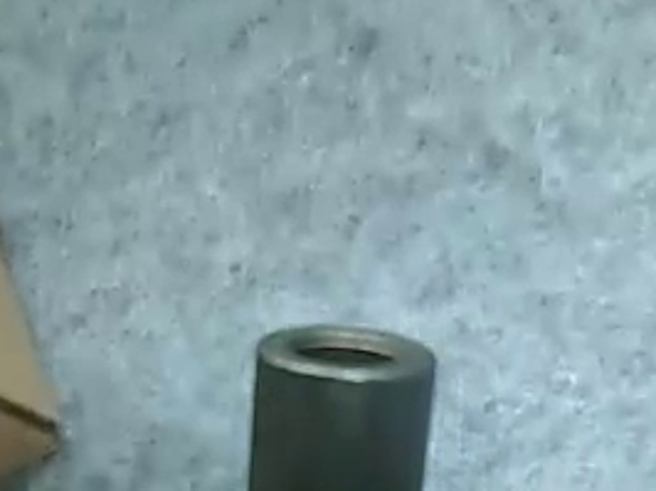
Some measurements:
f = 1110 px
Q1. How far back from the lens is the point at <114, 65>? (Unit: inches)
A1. about 10.0 inches

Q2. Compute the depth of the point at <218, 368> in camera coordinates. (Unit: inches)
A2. about 8.3 inches

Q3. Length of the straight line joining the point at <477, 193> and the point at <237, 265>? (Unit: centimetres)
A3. about 4.9 centimetres

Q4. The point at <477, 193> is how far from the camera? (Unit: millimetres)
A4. about 206 millimetres

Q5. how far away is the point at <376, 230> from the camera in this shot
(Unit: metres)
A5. about 0.211 metres

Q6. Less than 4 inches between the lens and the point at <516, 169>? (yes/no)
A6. no

